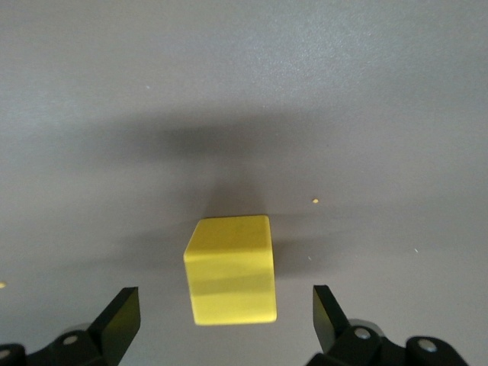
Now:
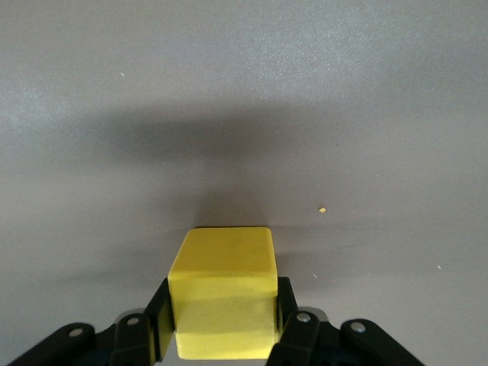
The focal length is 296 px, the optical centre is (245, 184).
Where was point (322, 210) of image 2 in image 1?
[315, 201]
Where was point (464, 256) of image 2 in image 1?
[437, 240]
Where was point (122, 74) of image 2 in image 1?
[146, 86]
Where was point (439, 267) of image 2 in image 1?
[416, 250]
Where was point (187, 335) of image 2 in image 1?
[200, 304]
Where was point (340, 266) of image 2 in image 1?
[331, 250]
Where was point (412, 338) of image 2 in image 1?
[394, 313]
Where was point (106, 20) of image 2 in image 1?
[134, 42]
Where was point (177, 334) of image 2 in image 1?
[192, 303]
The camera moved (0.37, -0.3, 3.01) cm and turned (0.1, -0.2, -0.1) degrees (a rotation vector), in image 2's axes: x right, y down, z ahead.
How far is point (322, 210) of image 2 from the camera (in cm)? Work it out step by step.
In image 1: (315, 201)
Lens distortion: small
With the camera's turn undone = (315, 201) rotated by (-0.1, 0.2, 0.1) degrees = (316, 202)
Parallax in y = 202 - 210 = -8 px, too small to triangulate
Estimated depth ≈ 17.4 cm
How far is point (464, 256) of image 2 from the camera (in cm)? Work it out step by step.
In image 1: (437, 240)
Lens distortion: small
With the camera's turn undone = (437, 240) rotated by (-0.1, 0.2, 0.1) degrees = (438, 241)
Parallax in x = 438 - 464 = -26 px
Pixels from centre = 438 - 245 = 193 px
Depth = (focal length · move right - pixels from centre · move ahead) / parallax = (296 · 0.37 - 193 · 3.01) / (-26) = (109.52 - 580.93) / (-26) = -471.41 / (-26) = 18.1 cm
